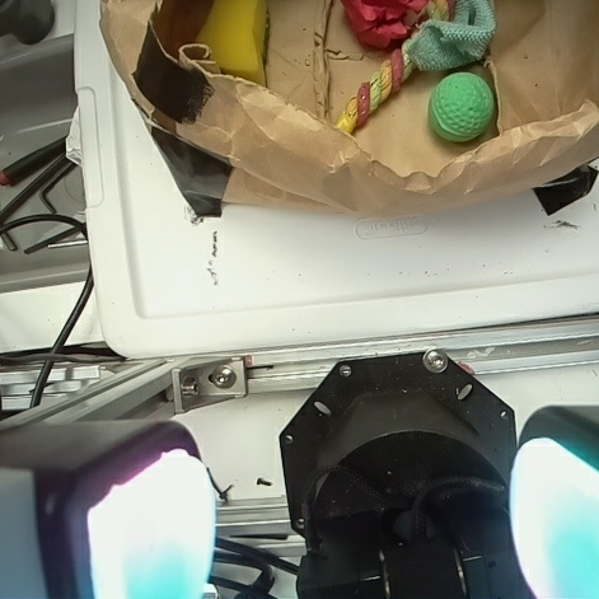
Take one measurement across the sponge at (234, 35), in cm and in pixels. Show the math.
Actual span ≈ 4.2 cm
Endpoints: (199, 34), (267, 37)
Span in the image = √((267 − 199)² + (37 − 34)²) = 68 px
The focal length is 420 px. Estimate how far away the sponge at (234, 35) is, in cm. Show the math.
Depth = focal length × actual span / span in the image = 420 × 4.2 / 68 = 25.9 cm
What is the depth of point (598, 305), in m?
0.274
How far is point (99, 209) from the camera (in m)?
0.285
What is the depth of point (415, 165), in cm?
27.4
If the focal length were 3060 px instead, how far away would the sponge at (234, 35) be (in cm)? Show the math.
Depth = focal length × actual span / span in the image = 3060 × 4.2 / 68 = 189.0 cm
